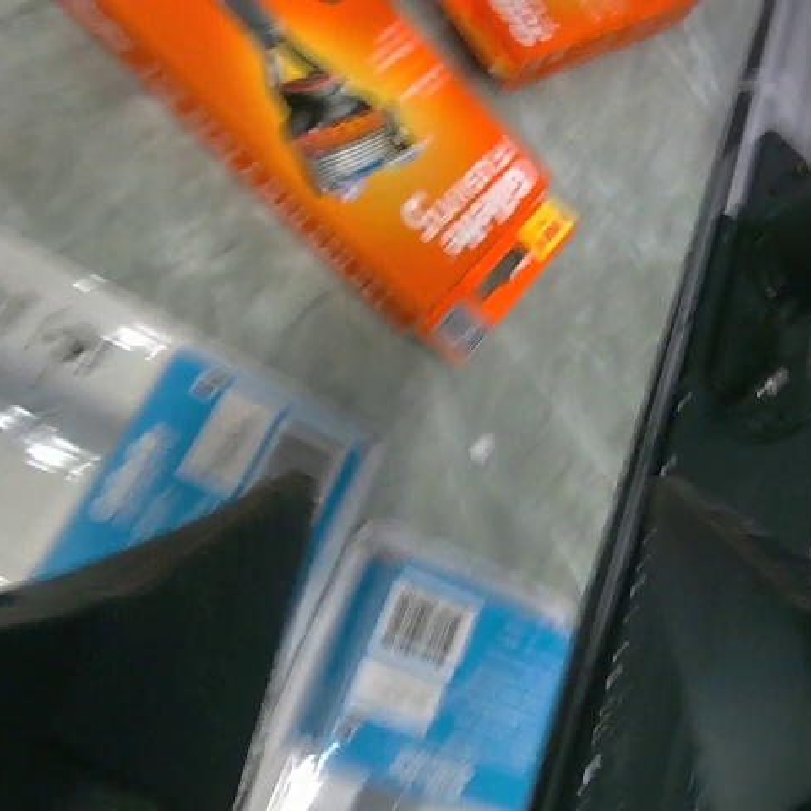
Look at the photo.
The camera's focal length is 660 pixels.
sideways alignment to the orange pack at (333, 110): left 63mm
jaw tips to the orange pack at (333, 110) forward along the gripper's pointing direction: 170mm
